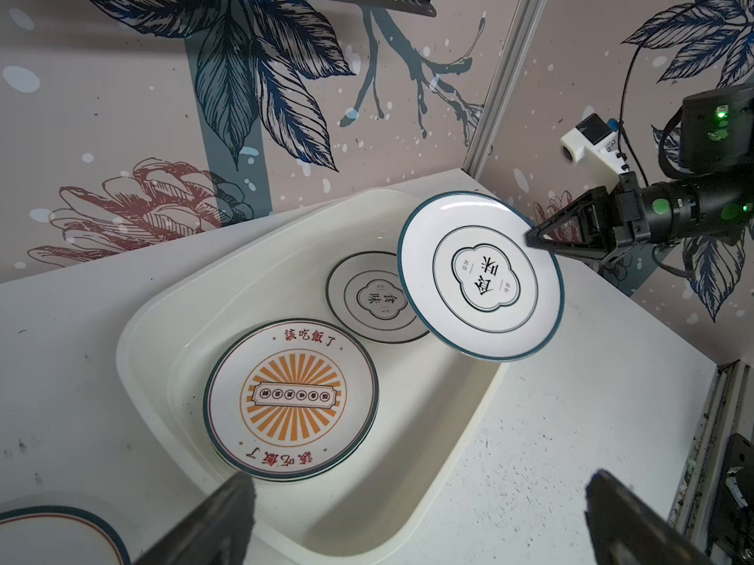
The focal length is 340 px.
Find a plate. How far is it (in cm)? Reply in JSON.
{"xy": [292, 382], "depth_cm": 38.9}
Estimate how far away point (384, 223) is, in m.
0.60
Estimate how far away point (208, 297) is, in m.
0.38
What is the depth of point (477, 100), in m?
0.82
